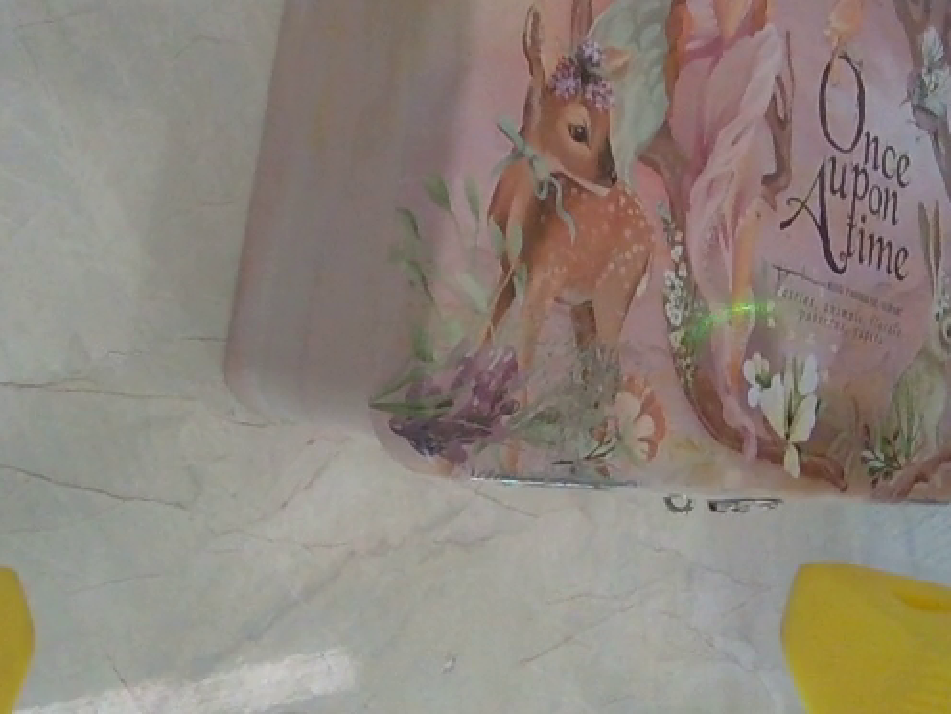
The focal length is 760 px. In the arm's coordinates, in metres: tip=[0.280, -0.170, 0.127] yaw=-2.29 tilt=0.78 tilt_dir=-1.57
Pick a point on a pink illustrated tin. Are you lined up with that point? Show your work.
Pink illustrated tin: pixel (622, 183)
Where the gripper would land if lowered vertically: (129, 478)
Gap right in the picture ~ 0.072 m
Gap up in the picture ~ 0.064 m
Picture right, in the arm's axes = (cos(yaw), sin(yaw)) = (cos(-2.29), sin(-2.29)) = (-0.659, -0.752)
Picture up, in the arm's axes = (-sin(yaw), cos(yaw)) = (0.752, -0.659)
Move = gap right * picture right + gap up * picture up = 0.072 * (-0.659, -0.752) + 0.064 * (0.752, -0.659) = (0.001, -0.096) m
Goal = tip + move = (0.280, -0.170) + (0.001, -0.096) = (0.281, -0.266) m
Distance to move = sqrt(0.001**2 + (-0.096)**2) = 0.096 m
Lined up (within 0.02 m)? 0.096 >= 0.02, so no
